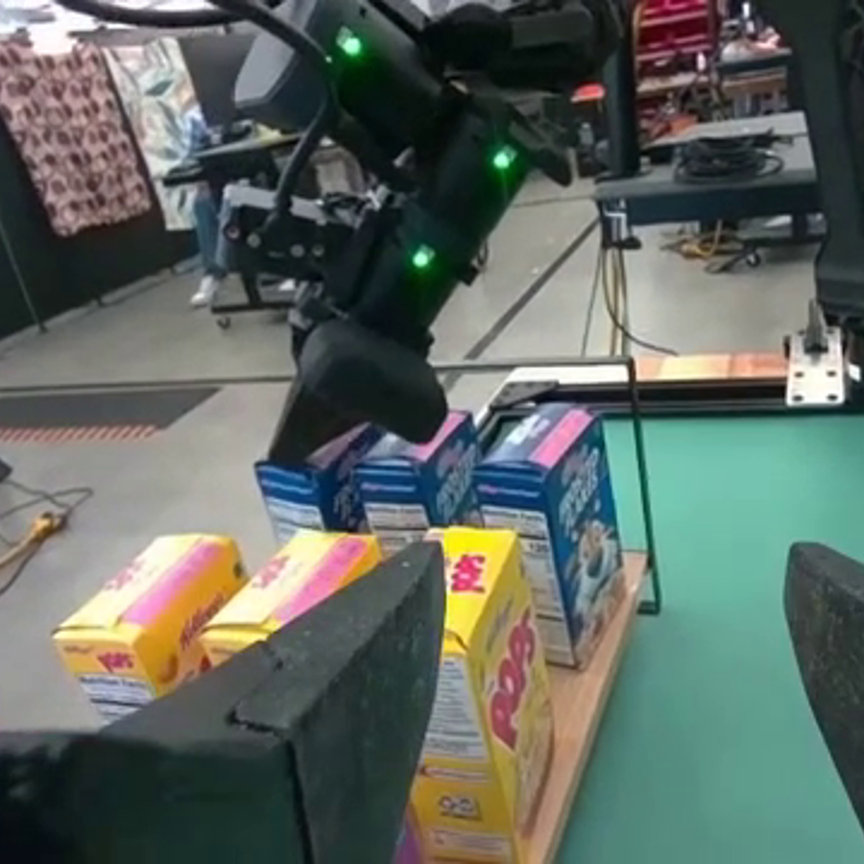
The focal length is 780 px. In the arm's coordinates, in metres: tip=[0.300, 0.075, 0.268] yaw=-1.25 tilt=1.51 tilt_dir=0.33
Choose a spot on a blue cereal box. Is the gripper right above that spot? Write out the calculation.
Blue cereal box: at (543, 476)
Going straight down, the gripper lands: below the image
Offset right in the image ~ -0.030 m
Offset up in the image ~ 0.234 m
Image right, in the arm's axes = (cos(yaw), sin(yaw)) = (cos(-1.25), sin(-1.25)) = (0.315, -0.949)
Image up, in the arm's axes = (-sin(yaw), cos(yaw)) = (0.949, 0.315)
Move = offset right * image right + offset up * image up = -0.030 * (0.315, -0.949) + 0.234 * (0.949, 0.315) = (0.213, 0.102) m
Goal = tip + move = (0.300, 0.075) + (0.213, 0.102) = (0.513, 0.177) m
Distance to move = sqrt(0.213**2 + 0.102**2) = 0.236 m
Lined up (within 0.02 m)? 0.236 >= 0.02, so no
